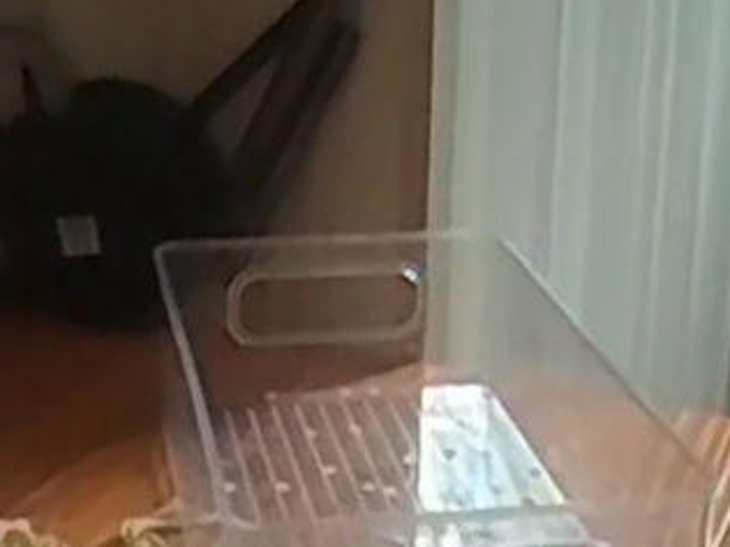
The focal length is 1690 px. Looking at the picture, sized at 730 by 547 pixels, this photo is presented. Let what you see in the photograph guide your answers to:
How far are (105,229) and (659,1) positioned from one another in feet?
1.767

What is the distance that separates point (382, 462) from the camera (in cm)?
66.4

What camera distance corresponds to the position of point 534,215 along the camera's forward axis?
980 millimetres

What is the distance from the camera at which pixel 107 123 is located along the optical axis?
0.784 metres

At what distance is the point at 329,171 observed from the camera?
763 mm

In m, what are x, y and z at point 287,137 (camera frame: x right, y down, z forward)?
(-0.035, -0.062, 0.765)

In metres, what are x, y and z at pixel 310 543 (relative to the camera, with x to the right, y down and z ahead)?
(-0.019, 0.096, 0.604)

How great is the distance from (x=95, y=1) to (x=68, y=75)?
3.8cm

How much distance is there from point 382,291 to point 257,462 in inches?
4.09

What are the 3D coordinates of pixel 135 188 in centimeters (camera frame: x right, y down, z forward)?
(-10.5, -3.9, 77.7)

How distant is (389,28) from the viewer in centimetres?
74.1

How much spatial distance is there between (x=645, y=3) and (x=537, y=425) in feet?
1.583

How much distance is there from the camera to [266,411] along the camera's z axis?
2.339 feet

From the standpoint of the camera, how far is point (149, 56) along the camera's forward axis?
0.775 m

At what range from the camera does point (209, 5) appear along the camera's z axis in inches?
29.92

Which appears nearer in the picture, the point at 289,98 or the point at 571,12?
the point at 289,98

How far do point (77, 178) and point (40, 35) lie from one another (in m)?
0.071

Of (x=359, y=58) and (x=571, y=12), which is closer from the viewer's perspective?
(x=359, y=58)

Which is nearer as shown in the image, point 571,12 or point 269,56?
point 269,56

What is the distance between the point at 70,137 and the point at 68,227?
4.2cm

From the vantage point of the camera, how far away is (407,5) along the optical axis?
736mm
